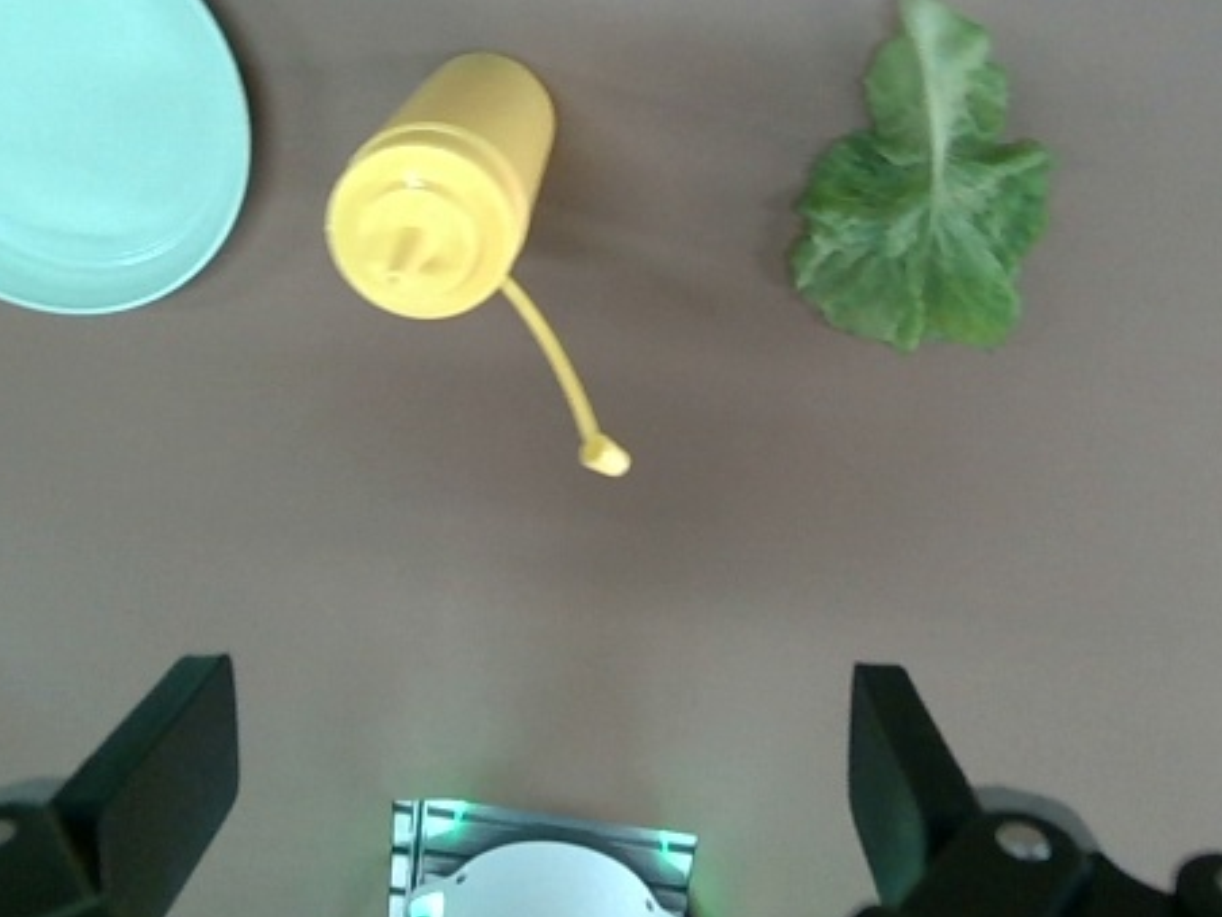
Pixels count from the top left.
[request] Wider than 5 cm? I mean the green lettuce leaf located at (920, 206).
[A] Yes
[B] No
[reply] [A] Yes
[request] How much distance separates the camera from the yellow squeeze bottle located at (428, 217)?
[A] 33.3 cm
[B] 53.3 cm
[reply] [A] 33.3 cm
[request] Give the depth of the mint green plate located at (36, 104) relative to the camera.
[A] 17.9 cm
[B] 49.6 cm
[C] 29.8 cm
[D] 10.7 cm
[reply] [B] 49.6 cm
